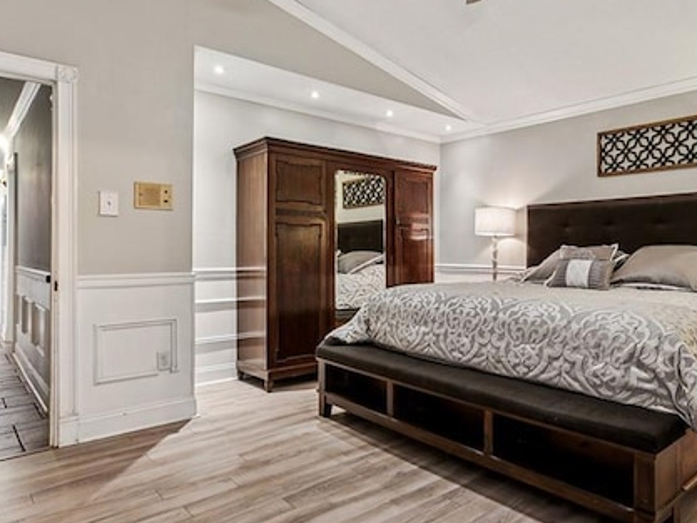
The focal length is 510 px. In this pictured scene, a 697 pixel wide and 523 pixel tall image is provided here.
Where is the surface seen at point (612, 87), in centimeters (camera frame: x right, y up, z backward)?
(217, 142, -390)

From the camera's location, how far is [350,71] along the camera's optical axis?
4.10 metres

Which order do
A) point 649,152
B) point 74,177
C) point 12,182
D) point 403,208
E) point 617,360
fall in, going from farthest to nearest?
point 12,182 → point 403,208 → point 649,152 → point 74,177 → point 617,360

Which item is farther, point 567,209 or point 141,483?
point 567,209

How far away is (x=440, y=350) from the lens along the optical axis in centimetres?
267

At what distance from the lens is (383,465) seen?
2.53 m

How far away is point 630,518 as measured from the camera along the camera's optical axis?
67.2 inches

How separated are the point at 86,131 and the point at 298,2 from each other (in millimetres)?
1763

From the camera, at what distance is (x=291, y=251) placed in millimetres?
4043

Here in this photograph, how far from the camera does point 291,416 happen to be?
131 inches

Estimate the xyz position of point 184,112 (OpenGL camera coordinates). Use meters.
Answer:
(-1.01, 0.94, -3.34)

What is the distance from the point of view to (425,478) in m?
2.37

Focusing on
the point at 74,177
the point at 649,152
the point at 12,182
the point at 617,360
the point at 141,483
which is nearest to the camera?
the point at 617,360

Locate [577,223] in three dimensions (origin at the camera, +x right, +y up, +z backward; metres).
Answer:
(2.00, 0.34, -4.21)

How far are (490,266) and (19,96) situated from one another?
4.50 meters

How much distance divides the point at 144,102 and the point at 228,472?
216 centimetres

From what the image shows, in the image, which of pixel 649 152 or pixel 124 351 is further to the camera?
pixel 649 152

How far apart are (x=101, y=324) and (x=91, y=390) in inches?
14.5

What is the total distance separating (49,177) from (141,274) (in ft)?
3.20

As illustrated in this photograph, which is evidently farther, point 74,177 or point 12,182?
point 12,182

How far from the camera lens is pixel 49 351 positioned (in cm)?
340

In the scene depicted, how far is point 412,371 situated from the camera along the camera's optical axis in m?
2.61

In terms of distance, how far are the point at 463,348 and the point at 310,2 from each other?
2760 millimetres
